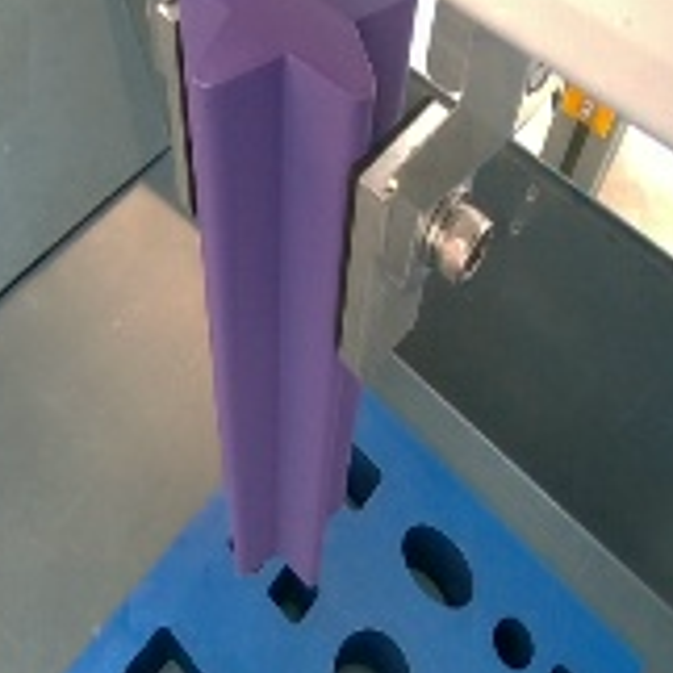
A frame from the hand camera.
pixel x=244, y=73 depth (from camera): 10.6 centimetres.
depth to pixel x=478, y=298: 45.1 centimetres.
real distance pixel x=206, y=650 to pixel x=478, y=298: 24.5 centimetres.
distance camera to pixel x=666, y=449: 41.0 centimetres.
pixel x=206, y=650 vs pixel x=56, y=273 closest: Pixel x=206, y=650.
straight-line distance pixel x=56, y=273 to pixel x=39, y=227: 3.2 centimetres.
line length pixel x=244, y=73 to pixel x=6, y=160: 46.9 centimetres.
